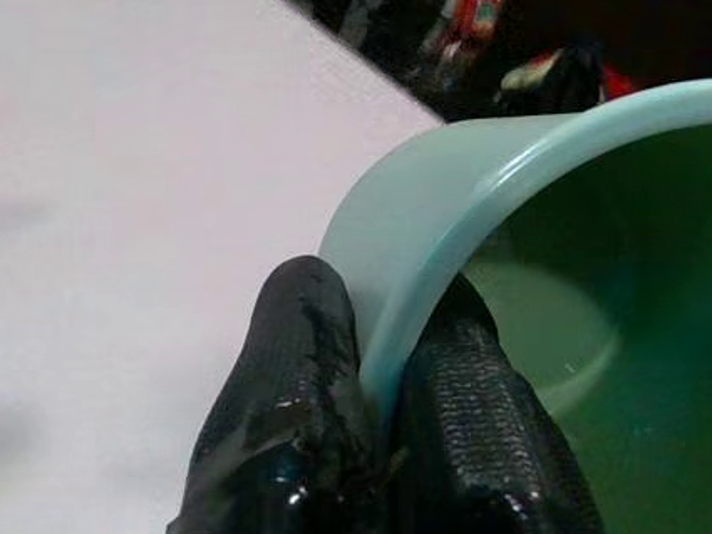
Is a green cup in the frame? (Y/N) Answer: Y
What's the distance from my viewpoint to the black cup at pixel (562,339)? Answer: black cup not found
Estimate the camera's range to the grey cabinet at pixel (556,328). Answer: no grey cabinet in view
